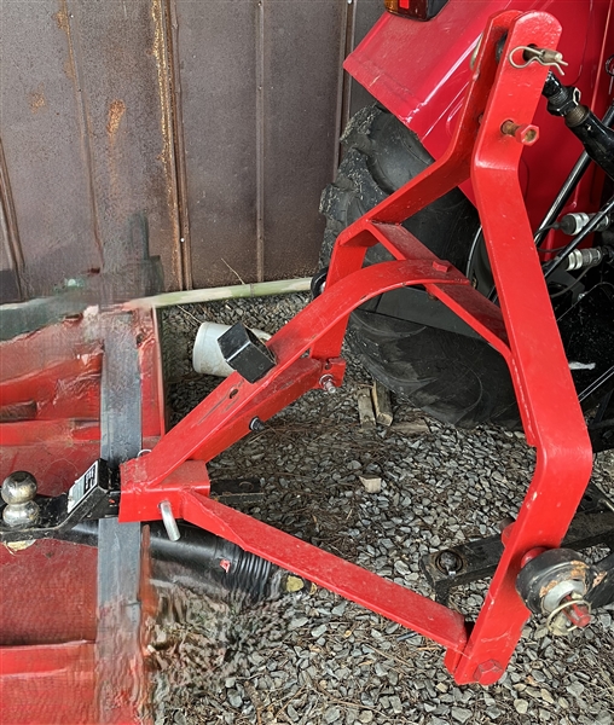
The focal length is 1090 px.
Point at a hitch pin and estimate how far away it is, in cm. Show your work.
Location: (538, 57)
Opposite edges: (509, 54), (568, 63)
Size in pixels = √((568 − 509)² + (63 − 54)²) = 60 px
True size ≈ 7.4 cm
Depth = focal length × true size / size in pixels = 1090 × 7.4 / 60 = 134.4 cm
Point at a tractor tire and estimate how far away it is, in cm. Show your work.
Location: (449, 235)
Opposite edges: (359, 111), (463, 425)
Size in pixels = √((463 − 359)² + (425 − 111)²) = 331 px
True size ≈ 60.2 cm
Depth = focal length × true size / size in pixels = 1090 × 60.2 / 331 = 198.2 cm
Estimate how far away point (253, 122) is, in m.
2.540
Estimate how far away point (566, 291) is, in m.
1.859
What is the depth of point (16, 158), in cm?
237.4
